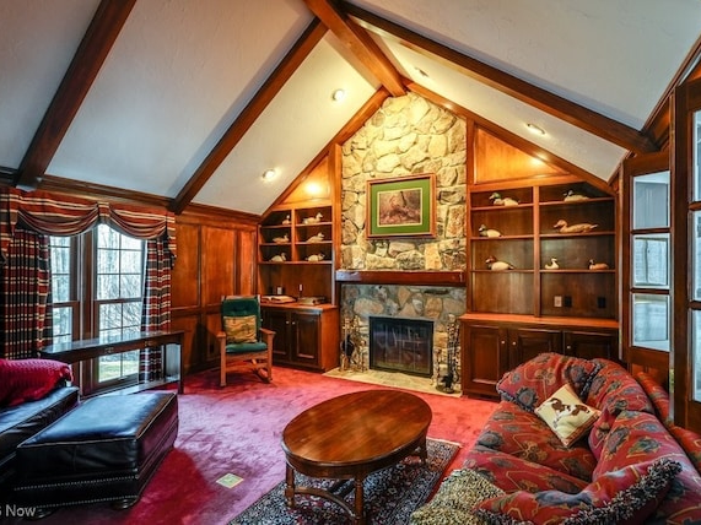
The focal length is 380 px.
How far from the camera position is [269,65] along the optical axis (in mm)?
3791

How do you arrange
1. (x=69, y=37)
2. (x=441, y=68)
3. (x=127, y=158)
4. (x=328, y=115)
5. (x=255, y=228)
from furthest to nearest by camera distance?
(x=255, y=228)
(x=328, y=115)
(x=127, y=158)
(x=441, y=68)
(x=69, y=37)

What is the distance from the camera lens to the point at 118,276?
4.48 metres

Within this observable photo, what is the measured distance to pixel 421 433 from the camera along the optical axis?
2.34 m

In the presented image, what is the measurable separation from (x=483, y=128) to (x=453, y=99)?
1.59 ft

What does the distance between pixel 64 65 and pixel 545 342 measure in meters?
4.80

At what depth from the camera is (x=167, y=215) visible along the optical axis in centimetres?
471

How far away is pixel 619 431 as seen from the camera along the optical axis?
1751mm

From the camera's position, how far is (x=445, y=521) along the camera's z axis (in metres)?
1.35

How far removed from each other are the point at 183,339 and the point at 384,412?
2766mm

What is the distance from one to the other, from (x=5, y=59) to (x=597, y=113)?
13.2 ft

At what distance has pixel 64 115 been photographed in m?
3.15

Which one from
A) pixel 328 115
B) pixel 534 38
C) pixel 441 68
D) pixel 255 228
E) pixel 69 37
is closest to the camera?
pixel 534 38

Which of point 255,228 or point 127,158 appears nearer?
point 127,158

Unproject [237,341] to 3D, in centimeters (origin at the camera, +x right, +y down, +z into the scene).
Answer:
(-141, 100, 481)

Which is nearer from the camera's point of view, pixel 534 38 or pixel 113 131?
pixel 534 38

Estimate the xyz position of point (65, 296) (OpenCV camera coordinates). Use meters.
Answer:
(-2.94, 0.35, 4.01)

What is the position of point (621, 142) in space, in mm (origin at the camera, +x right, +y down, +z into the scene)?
(1725, -759, 2357)

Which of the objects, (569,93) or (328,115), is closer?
(569,93)

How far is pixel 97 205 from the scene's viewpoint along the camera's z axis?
405cm

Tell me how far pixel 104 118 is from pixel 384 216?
3.19 m

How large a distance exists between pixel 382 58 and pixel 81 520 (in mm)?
4577

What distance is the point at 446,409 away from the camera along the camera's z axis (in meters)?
3.82
